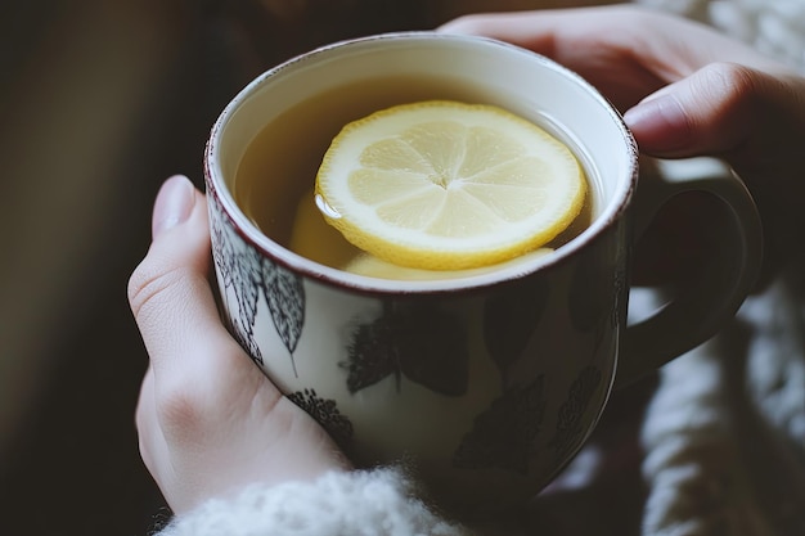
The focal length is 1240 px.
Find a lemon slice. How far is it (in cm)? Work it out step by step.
Location: (449, 185)
Edge pixels: (318, 183), (585, 188)
Span in pixels = sqrt((585 - 318)^2 + (188 - 183)^2) = 267 px
Real span: about 6.2 cm
Distance from the camera = focal length * real span / span in pixels = 1240 * 6.2 / 267 = 28.8 cm
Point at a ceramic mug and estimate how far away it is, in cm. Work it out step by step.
Location: (479, 329)
Edge pixels: (212, 241), (714, 333)
Span in pixels = sqrt((714 - 212)^2 + (333 - 241)^2) = 510 px
Real span: about 10.4 cm
Distance from the camera = focal length * real span / span in pixels = 1240 * 10.4 / 510 = 25.3 cm
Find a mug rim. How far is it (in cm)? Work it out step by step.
Location: (408, 285)
Edge pixels: (207, 181), (635, 185)
Span in pixels = sqrt((635 - 207)^2 + (185 - 181)^2) = 428 px
Real span: about 8.3 cm
Distance from the camera = focal length * real span / span in pixels = 1240 * 8.3 / 428 = 24.0 cm
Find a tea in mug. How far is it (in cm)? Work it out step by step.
Location: (302, 156)
Edge pixels: (235, 181), (580, 161)
Span in pixels = sqrt((580 - 235)^2 + (181 - 161)^2) = 346 px
Real span: about 8.4 cm
Distance from the camera = focal length * real span / span in pixels = 1240 * 8.4 / 346 = 30.1 cm
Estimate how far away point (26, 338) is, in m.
0.373
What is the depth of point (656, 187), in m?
0.262
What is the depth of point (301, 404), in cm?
25.8
